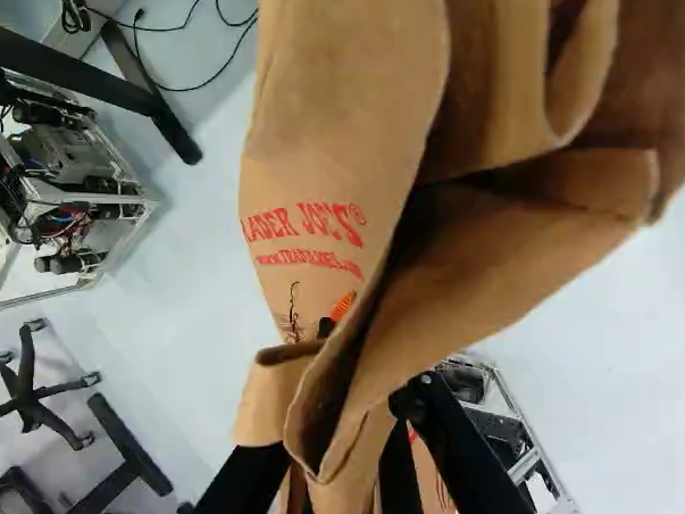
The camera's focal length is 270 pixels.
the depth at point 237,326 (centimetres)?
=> 111.0 centimeters
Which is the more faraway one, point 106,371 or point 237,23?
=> Point 106,371
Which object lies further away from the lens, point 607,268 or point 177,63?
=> Point 177,63
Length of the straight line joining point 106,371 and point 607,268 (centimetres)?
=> 205.2 centimeters
